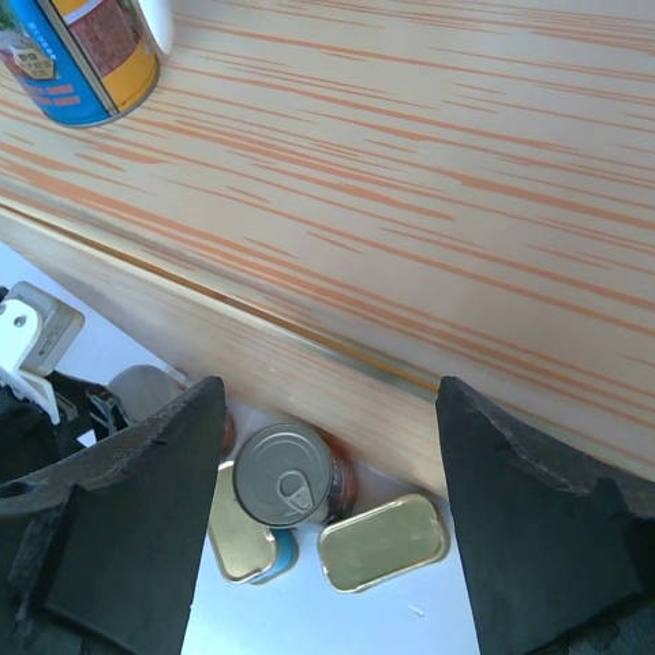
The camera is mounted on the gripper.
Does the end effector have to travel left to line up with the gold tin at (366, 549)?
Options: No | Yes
No
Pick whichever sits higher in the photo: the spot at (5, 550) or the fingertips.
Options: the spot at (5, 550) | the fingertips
the fingertips
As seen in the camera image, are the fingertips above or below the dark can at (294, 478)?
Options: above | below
above
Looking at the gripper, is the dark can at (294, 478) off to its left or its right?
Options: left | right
left
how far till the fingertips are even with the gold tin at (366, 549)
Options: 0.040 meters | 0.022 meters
0.040 meters
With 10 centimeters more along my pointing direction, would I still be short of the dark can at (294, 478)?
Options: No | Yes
No
